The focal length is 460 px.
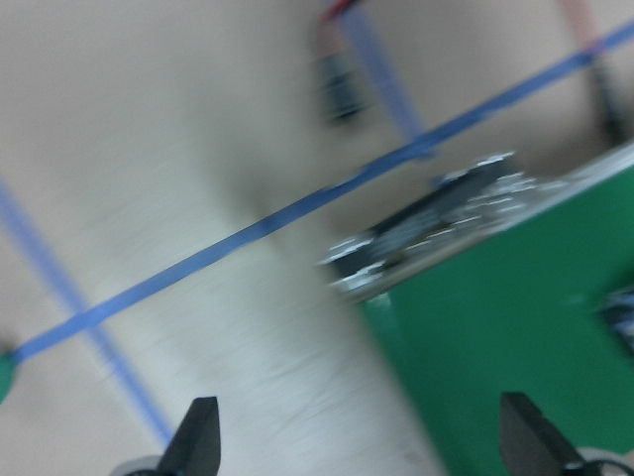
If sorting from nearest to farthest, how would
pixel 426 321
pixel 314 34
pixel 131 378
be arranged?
pixel 426 321 < pixel 314 34 < pixel 131 378

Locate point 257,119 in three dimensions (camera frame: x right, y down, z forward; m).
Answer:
(-0.038, -0.072, 0.276)

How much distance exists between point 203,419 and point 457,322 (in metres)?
0.145

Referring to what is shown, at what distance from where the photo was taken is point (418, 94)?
0.283m

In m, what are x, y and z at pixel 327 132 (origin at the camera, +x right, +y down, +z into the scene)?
(0.005, -0.066, 0.281)

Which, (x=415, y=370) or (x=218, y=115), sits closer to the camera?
(x=415, y=370)

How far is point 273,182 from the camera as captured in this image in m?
0.283

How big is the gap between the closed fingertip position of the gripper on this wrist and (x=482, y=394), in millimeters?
110

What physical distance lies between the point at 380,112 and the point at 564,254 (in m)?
0.131

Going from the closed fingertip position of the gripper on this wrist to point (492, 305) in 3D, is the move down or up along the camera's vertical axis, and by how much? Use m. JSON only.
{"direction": "up", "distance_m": 0.024}

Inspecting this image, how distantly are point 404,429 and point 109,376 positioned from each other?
20.1 centimetres

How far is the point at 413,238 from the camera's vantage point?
233 millimetres

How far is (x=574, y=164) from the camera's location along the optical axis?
0.301 m

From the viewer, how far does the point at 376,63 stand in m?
0.278

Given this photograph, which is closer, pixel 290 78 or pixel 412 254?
pixel 412 254

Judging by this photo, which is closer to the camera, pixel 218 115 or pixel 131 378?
pixel 218 115

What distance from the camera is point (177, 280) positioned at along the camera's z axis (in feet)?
0.943

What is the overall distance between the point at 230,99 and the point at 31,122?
11.5 centimetres

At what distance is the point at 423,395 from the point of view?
9.34 inches

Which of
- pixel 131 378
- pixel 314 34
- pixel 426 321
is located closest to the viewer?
pixel 426 321

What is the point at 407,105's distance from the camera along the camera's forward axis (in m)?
0.284

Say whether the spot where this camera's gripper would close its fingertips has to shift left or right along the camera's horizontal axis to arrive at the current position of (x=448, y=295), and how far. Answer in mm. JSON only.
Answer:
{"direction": "right", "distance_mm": 52}

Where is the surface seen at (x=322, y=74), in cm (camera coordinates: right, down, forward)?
(0.2, -9.9, 27.5)

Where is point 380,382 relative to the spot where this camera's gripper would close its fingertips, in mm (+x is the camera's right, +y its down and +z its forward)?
(29, 39, 153)

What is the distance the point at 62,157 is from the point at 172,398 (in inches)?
6.46

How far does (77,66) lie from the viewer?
26.2 centimetres
